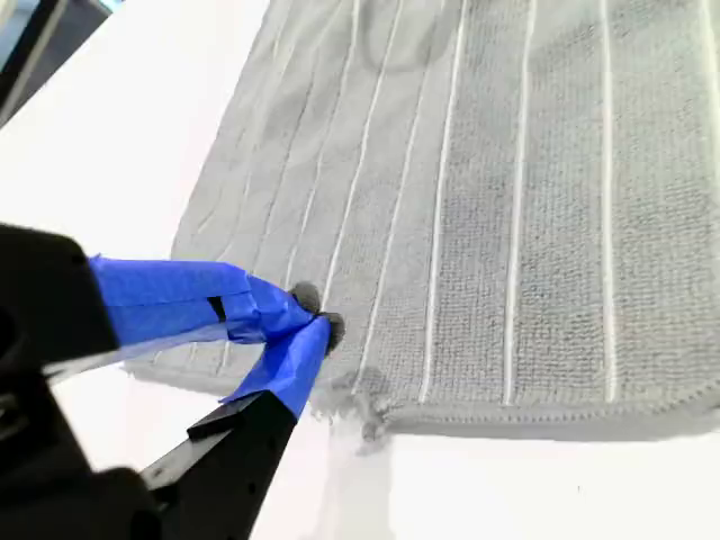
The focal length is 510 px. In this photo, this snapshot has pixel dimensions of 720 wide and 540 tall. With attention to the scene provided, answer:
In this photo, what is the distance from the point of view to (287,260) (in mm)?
219

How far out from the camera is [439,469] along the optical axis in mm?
140

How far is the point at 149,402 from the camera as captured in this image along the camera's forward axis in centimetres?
24.7

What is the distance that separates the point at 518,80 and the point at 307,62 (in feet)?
0.47

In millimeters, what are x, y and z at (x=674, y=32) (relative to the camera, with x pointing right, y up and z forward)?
(88, 67, 144)

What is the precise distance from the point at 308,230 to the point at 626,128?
12.5cm

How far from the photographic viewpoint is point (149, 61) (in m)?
0.45

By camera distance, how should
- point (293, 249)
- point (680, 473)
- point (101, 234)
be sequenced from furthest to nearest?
1. point (101, 234)
2. point (293, 249)
3. point (680, 473)

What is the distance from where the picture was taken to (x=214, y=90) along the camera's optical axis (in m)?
0.35

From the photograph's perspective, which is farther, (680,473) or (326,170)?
(326,170)

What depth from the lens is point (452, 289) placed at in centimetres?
15.7

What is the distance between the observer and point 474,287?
0.501 feet

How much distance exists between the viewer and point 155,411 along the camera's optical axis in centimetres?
24.0

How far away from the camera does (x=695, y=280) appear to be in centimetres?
11.7

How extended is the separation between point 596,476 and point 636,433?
13 mm

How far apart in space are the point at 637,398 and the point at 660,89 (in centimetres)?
8.5

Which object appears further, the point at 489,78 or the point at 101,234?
the point at 101,234

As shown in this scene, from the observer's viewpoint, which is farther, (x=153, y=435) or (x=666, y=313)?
(x=153, y=435)

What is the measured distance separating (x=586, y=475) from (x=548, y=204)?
0.07 meters

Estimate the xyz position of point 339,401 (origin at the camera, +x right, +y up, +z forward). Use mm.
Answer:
(-8, -44, 170)

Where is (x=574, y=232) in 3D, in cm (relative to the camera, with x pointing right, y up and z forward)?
(5.8, 1.0, 14.0)

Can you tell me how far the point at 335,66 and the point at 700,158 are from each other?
0.18 meters

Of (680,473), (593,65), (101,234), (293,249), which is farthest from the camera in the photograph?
(101,234)
